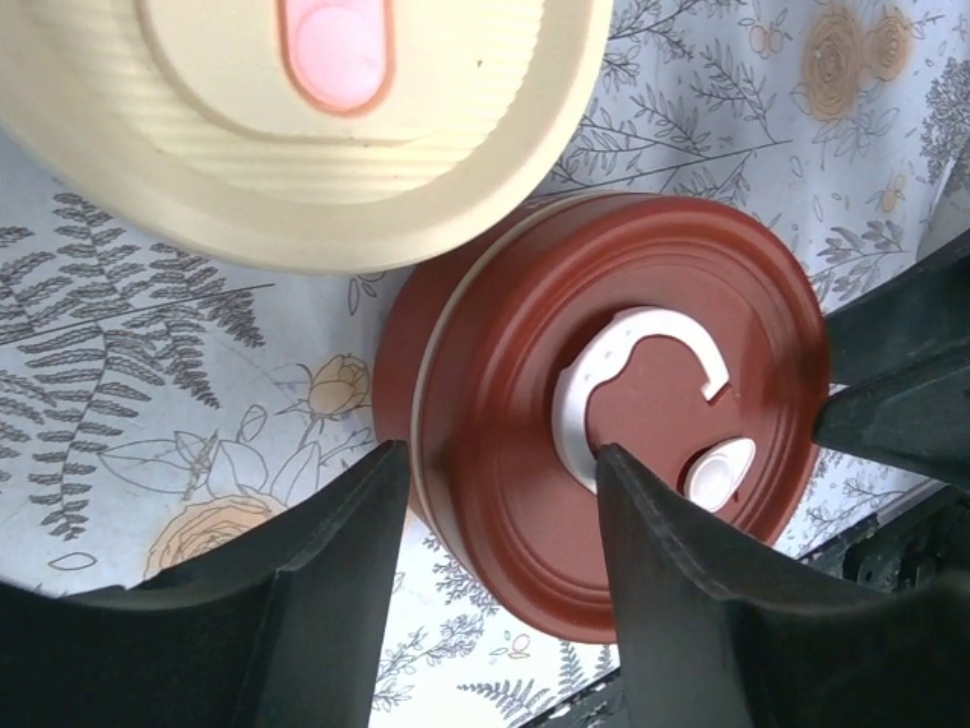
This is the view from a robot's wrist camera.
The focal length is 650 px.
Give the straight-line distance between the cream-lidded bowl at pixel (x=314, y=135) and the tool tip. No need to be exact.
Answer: ~8cm.
